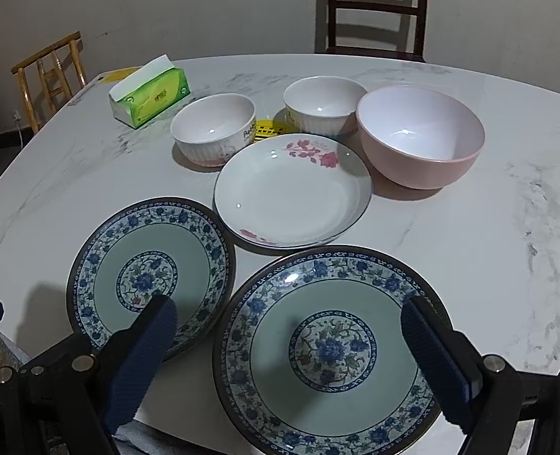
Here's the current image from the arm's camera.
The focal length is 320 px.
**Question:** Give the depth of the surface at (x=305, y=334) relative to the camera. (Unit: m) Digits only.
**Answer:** 0.261

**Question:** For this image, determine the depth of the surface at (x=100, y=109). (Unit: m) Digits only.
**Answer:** 0.590

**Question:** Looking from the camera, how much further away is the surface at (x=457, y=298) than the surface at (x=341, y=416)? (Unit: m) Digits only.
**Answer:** 0.051

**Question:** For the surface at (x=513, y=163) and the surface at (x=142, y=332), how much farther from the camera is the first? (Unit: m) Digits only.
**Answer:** 0.275

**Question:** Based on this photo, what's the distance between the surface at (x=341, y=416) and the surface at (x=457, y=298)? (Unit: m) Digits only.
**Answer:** 0.154

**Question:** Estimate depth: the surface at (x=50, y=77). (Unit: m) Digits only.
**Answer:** 1.120

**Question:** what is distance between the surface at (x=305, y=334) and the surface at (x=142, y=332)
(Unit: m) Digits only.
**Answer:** 0.194

